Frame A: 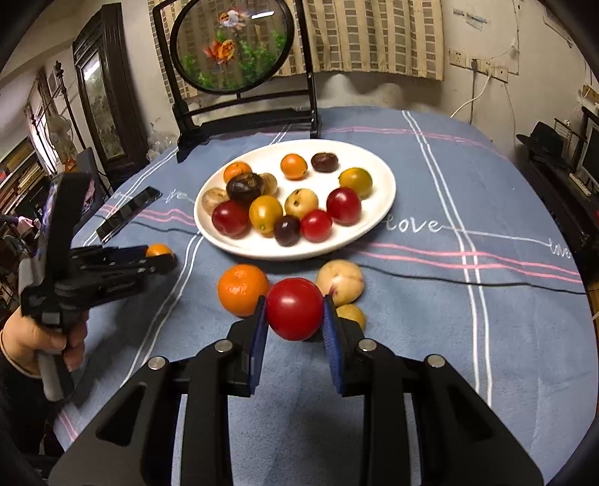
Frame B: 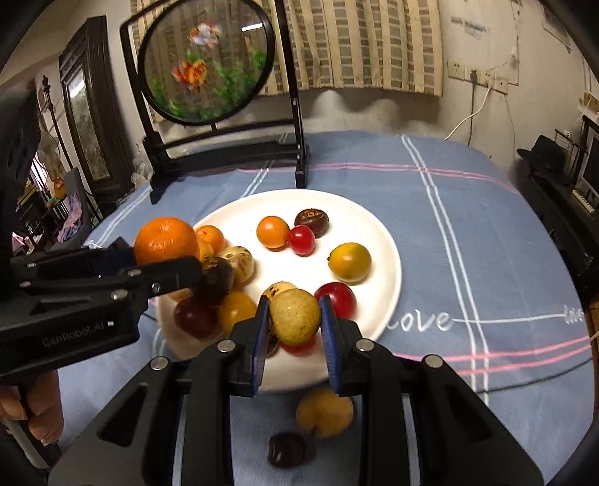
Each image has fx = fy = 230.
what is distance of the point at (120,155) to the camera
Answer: ~108.9 centimeters.
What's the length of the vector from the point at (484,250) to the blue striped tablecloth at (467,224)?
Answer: ~4.7 centimeters.
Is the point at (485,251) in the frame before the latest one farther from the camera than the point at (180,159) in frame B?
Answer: No.
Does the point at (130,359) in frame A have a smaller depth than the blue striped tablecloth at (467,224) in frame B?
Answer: Yes.
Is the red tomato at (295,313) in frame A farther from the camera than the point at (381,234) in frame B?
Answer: No.
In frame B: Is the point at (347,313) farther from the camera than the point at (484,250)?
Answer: No.
